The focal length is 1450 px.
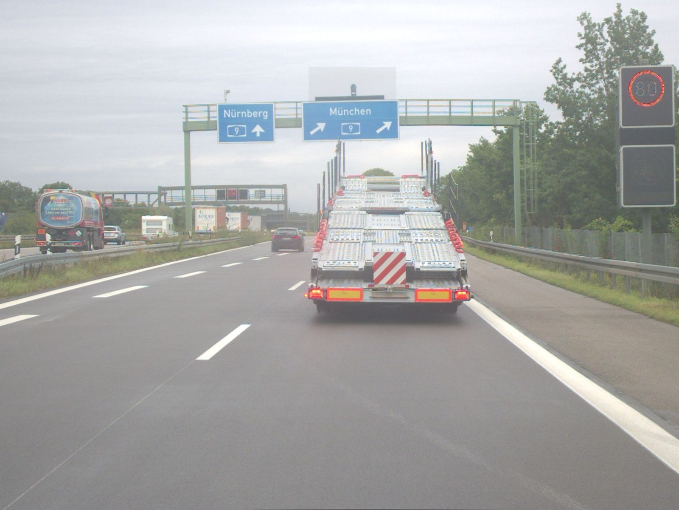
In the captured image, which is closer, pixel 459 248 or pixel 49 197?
pixel 459 248

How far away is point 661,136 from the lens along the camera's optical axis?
37461 millimetres

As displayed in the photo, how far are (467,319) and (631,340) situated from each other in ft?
9.02

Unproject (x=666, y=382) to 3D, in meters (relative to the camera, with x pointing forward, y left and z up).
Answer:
(14.71, -3.33, -1.29)

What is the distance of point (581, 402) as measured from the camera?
12725 mm

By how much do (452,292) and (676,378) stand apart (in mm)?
6840

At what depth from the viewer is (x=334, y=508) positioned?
799cm

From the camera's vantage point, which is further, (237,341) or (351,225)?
(351,225)

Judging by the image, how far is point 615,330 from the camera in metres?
22.0

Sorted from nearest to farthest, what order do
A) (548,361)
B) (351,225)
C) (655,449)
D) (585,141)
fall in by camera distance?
1. (655,449)
2. (548,361)
3. (351,225)
4. (585,141)

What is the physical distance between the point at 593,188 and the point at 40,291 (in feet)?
156

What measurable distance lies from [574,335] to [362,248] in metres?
4.55

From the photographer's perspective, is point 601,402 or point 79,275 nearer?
point 601,402

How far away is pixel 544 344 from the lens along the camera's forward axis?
63.0 feet

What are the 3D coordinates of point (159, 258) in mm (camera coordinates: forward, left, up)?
(54692, 6756, -120)

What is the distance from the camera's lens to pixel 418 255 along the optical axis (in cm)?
2167

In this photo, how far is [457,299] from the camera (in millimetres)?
21754

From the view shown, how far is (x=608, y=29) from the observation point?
68466mm

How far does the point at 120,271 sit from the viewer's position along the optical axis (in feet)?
145

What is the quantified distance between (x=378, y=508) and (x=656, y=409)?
5.19 metres

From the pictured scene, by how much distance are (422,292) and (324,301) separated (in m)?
1.49

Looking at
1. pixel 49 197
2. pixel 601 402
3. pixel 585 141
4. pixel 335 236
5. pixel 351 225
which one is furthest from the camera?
pixel 49 197

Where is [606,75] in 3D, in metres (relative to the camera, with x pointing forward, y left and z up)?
(68.15, -12.55, 8.38)
